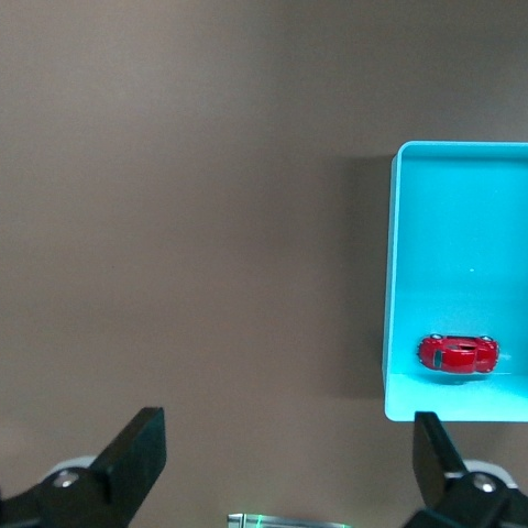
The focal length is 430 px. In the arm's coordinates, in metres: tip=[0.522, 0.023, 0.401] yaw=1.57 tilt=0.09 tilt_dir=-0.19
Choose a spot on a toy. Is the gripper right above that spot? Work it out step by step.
Toy: at (455, 354)
Spot straight below the gripper: (314, 250)
Error right in the picture: about 0.178 m
Error up in the picture: about -0.130 m
Picture right, in the arm's axes = (cos(yaw), sin(yaw)) = (cos(1.57), sin(1.57)) = (0.001, 1.000)
Picture up, in the arm's axes = (-sin(yaw), cos(yaw)) = (-1.000, 0.001)
Move = error right * picture right + error up * picture up = 0.178 * (0.001, 1.000) + (-0.130) * (-1.000, 0.001) = (0.130, 0.178) m
New position = tip + move = (0.522, 0.023) + (0.130, 0.178) = (0.652, 0.201) m
Distance to move = sqrt(0.130^2 + 0.178^2) = 0.220 m
Lined up (within 0.02 m)? 0.220 >= 0.02, so no
